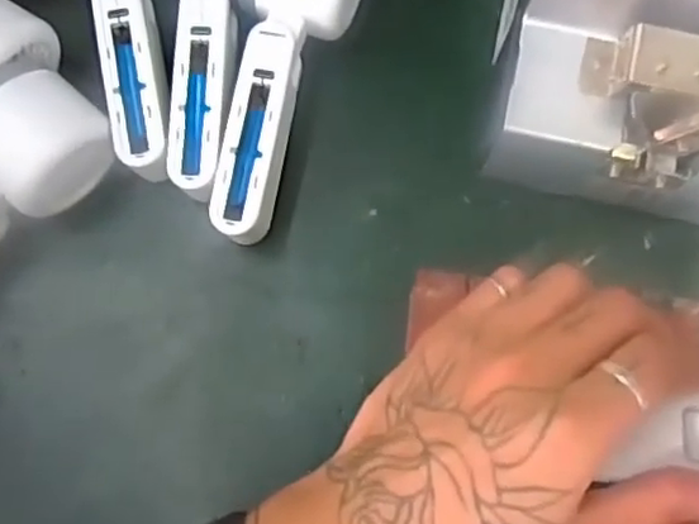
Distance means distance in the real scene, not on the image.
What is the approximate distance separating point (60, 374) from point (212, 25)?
18.0 centimetres

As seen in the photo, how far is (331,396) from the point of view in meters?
0.38

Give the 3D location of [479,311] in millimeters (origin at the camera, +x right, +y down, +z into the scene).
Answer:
(51, 19, 307)

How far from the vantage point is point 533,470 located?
26.3cm

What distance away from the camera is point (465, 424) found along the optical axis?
0.27 metres

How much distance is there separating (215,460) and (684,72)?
0.26 metres

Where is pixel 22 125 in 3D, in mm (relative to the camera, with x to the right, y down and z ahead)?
(-148, -62, 349)

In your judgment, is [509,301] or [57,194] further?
[57,194]

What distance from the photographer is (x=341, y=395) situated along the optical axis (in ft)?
1.23

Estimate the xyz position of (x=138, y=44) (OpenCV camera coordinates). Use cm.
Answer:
(-10.0, -10.3, 35.9)

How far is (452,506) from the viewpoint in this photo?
27.3 cm

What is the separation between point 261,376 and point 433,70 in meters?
0.18

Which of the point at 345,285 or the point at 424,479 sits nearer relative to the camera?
the point at 424,479

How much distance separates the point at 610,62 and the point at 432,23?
0.12 meters

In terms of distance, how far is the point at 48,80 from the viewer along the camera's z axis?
0.36 meters

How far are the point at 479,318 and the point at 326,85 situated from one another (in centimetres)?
15.8

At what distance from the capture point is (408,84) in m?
0.40

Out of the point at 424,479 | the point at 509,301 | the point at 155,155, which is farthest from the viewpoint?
the point at 155,155

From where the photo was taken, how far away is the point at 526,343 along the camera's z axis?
28.5 cm

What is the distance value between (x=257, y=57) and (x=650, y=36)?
17.4 centimetres

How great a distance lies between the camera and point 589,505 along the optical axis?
28.6 centimetres

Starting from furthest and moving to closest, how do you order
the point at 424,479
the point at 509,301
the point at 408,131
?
1. the point at 408,131
2. the point at 509,301
3. the point at 424,479
